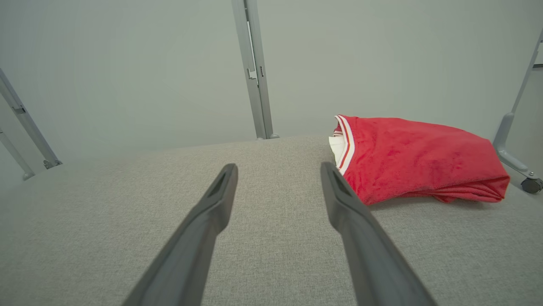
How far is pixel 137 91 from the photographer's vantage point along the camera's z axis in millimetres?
751

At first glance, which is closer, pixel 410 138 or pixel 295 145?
pixel 410 138

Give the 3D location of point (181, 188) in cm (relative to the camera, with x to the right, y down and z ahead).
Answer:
(-15.2, 6.3, 34.9)

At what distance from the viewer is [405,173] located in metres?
0.262

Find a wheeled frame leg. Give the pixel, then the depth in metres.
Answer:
[502, 142], 0.800 metres

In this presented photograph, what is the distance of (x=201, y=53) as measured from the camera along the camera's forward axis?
0.688 m

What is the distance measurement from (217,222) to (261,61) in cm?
70.8

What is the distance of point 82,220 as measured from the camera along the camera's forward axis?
1.026 ft

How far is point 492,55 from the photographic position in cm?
66.8

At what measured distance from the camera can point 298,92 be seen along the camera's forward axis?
748 millimetres

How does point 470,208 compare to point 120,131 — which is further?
point 120,131

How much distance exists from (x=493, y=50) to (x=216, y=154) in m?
0.957

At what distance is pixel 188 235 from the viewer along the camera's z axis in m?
0.066

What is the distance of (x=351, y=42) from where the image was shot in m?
0.669

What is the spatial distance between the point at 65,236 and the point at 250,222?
276mm

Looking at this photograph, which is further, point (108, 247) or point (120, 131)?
point (120, 131)

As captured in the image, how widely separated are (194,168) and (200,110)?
17.00 inches

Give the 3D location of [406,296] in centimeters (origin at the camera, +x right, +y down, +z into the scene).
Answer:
(3.4, 3.7, 5.1)
